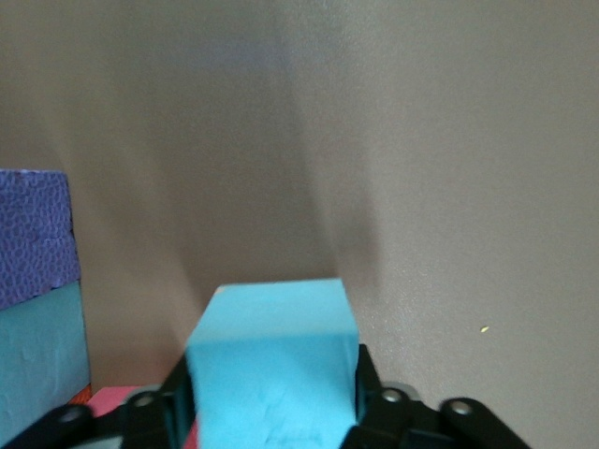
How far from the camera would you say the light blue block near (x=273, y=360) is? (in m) around 0.135 m
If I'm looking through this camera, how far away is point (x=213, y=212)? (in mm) around 191 mm
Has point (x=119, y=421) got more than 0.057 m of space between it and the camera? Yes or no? yes
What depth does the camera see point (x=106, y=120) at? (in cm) around 18.8 cm
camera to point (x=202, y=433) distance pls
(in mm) around 137 mm
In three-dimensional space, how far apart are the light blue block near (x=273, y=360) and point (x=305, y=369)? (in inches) around 0.5 in
